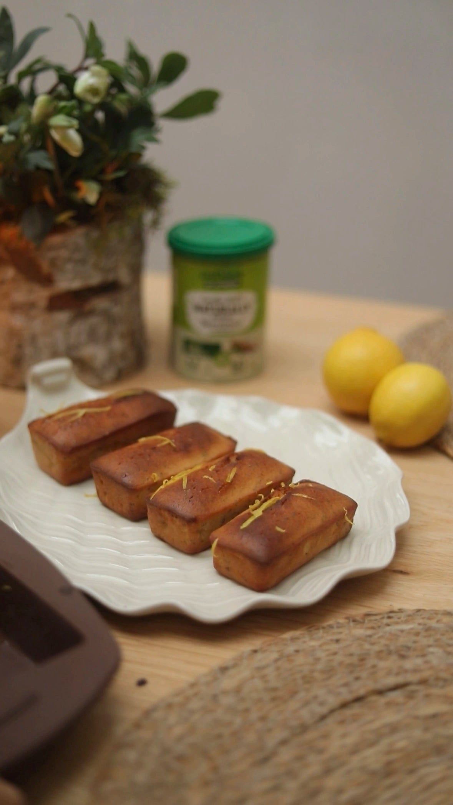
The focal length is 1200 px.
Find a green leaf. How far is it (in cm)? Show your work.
Position in the image: (193, 106)
Endpoints: (161, 117), (219, 94)
Size in the image = sqrt((219 - 161)**2 + (117 - 94)**2) = 62 px
Actual size ~ 4.2 cm
Depth = focal length * actual size / size in the image = 1200 * 4.2 / 62 = 81.3 cm
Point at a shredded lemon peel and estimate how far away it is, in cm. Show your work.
Position in the image: (78, 413)
Endpoints: (51, 417), (111, 406)
Size in the image = sqrt((111 - 51)**2 + (417 - 406)**2) = 61 px
Actual size ~ 3.7 cm
Depth = focal length * actual size / size in the image = 1200 * 3.7 / 61 = 72.8 cm
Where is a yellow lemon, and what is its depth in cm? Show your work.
Position in the image: (358, 367)
Endpoints: (336, 404), (379, 333)
Size in the image = sqrt((379 - 336)**2 + (404 - 333)**2) = 83 px
Actual size ~ 5.6 cm
Depth = focal length * actual size / size in the image = 1200 * 5.6 / 83 = 81.0 cm
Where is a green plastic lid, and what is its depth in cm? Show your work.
Position in the image: (220, 237)
Endpoints: (167, 237), (274, 236)
Size in the image = sqrt((274 - 167)**2 + (237 - 236)**2) = 107 px
Actual size ~ 7.6 cm
Depth = focal length * actual size / size in the image = 1200 * 7.6 / 107 = 85.2 cm
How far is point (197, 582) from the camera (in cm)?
63.5
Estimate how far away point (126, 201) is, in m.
0.817
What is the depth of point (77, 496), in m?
0.709
